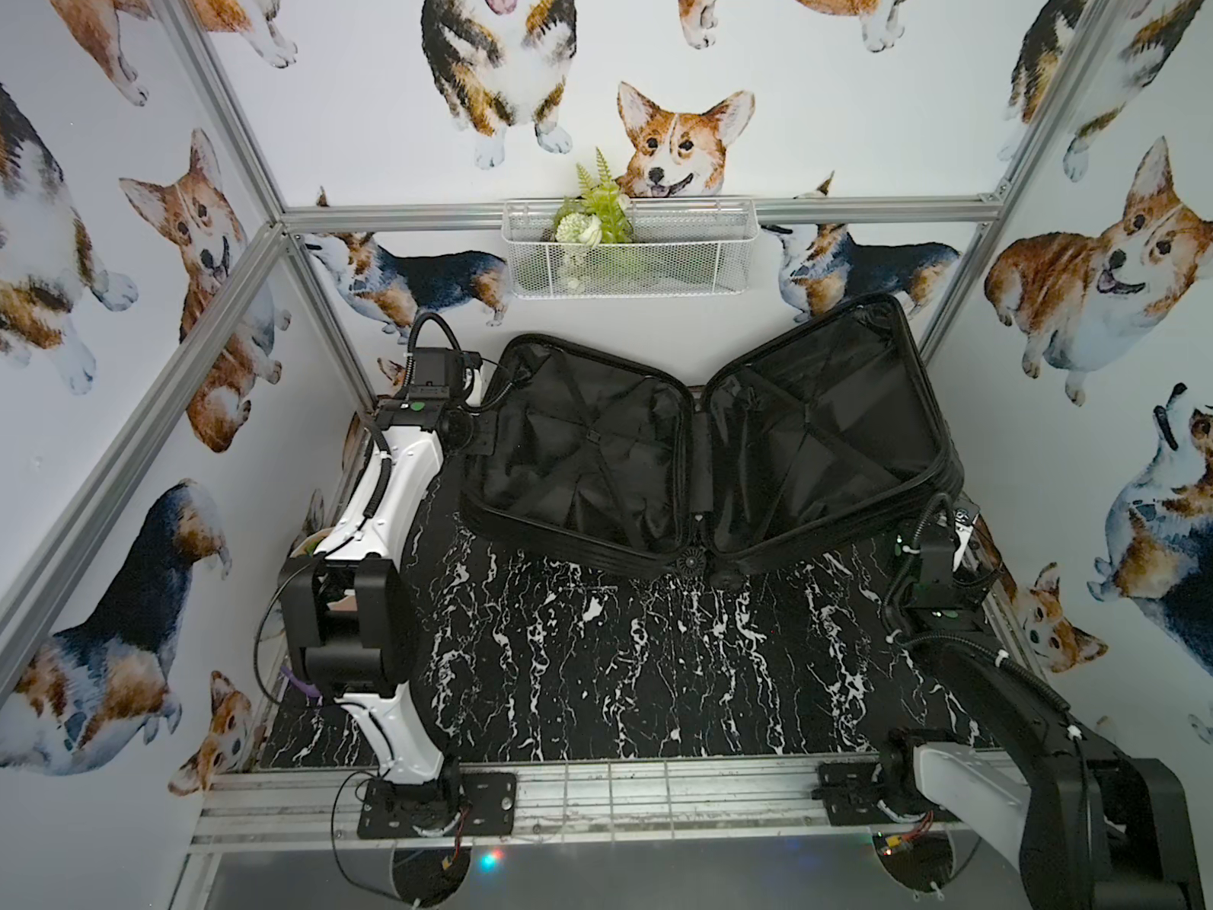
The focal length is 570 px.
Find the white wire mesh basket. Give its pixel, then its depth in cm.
(547, 259), 87.6 cm
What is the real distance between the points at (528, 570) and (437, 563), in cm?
16.1
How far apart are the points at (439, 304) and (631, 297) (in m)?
0.410
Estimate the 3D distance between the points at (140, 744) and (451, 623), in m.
0.390
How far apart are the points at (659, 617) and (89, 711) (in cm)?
69.8
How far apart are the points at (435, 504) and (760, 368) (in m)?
0.662
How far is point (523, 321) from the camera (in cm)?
115.5
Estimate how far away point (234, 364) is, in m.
0.834
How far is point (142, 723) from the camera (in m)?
0.657
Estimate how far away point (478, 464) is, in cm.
89.9
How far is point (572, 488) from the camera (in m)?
0.972
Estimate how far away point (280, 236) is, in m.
0.936
